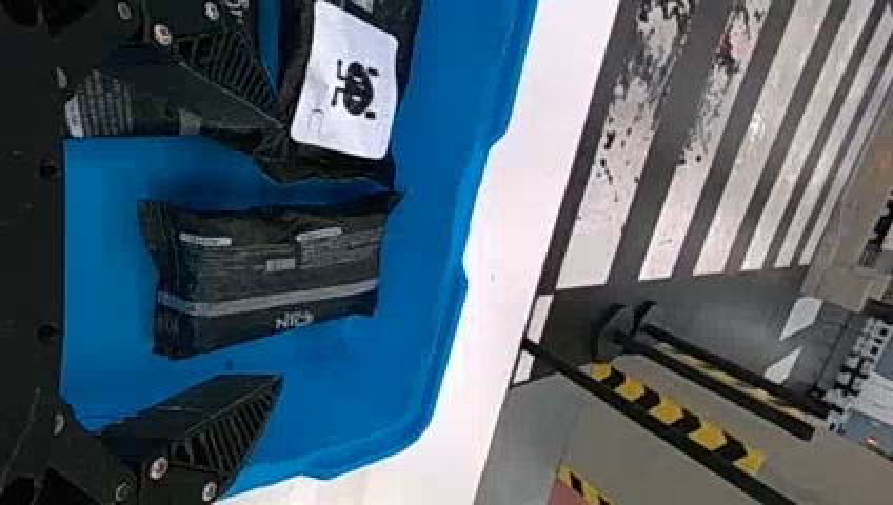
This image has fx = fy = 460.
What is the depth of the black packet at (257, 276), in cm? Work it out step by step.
Physical size ≈ 11.4 cm
Opposite edges: (159, 281), (378, 271)
Size in pixels = sqrt((378 - 159)^2 + (281 - 271)^2) = 219 px
Depth = focal length * physical size / size in pixels = 460 * 11.4 / 219 = 23.9 cm
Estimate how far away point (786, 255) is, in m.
4.265
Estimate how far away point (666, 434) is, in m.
1.372
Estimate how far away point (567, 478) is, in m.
2.481
